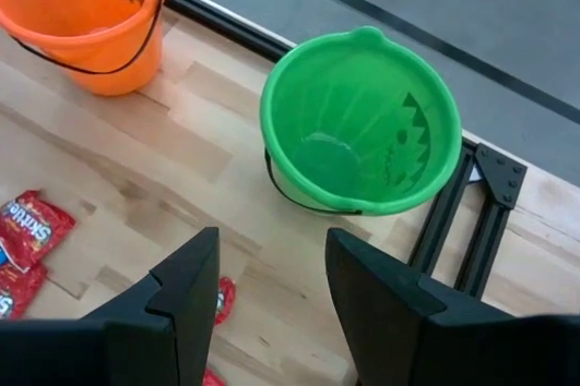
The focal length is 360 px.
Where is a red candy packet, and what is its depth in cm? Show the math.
Position in the image: (30, 226)
Endpoints: (10, 201), (50, 250)
Size in pixels = √((50 − 10)² + (250 − 201)²) = 63 px
Physical size ≈ 6.7 cm
Depth = focal length × physical size ÷ size in pixels = 360 × 6.7 ÷ 63 = 38.3 cm
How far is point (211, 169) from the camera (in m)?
0.41
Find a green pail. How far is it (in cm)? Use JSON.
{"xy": [360, 120], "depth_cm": 39.8}
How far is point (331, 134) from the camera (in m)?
0.43
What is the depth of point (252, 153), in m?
0.42
